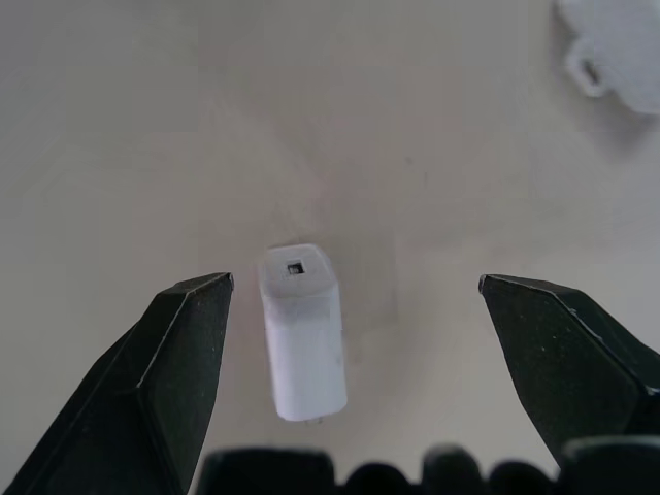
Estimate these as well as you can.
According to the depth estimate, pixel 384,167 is 12.0 cm from the camera.
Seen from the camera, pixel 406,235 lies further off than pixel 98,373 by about 6.6 cm.
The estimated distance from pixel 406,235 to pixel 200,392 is 7.7 cm.
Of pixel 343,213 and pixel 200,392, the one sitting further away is pixel 343,213.
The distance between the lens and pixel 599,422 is 6.5 cm.
